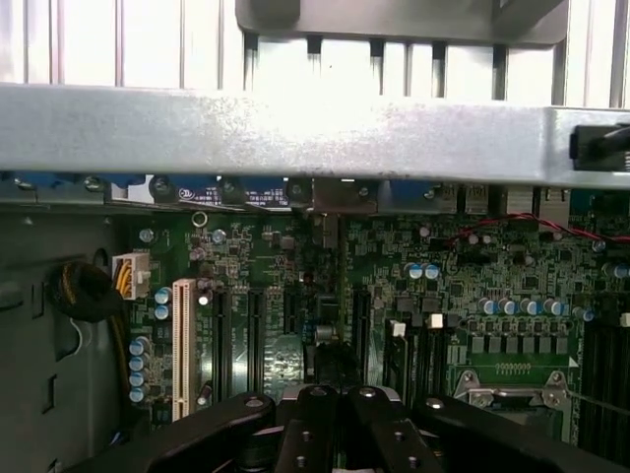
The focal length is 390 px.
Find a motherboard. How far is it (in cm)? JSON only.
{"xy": [467, 305], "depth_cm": 23.2}
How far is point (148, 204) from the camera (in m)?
0.13
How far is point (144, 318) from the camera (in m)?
0.23
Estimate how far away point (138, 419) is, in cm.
21.6
